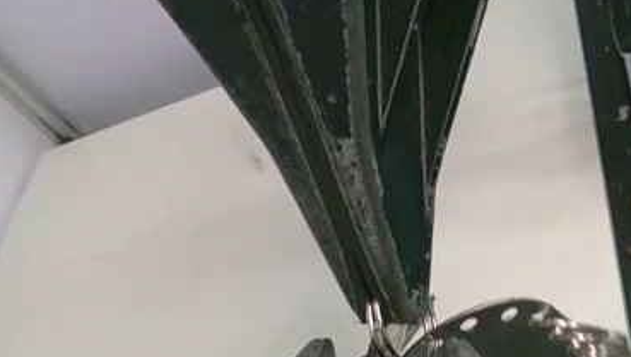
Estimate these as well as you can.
real distance the point at <375, 65> to the point at <243, 197> (cm):
62.0
real distance the point at <86, 130> to the point at <406, 310> (cm):
99.7
real distance the point at <185, 222> to the point at <337, 327> (cm):
25.3
depth order the point at <185, 222> vs the point at <406, 310> - farther:
point at <185, 222>
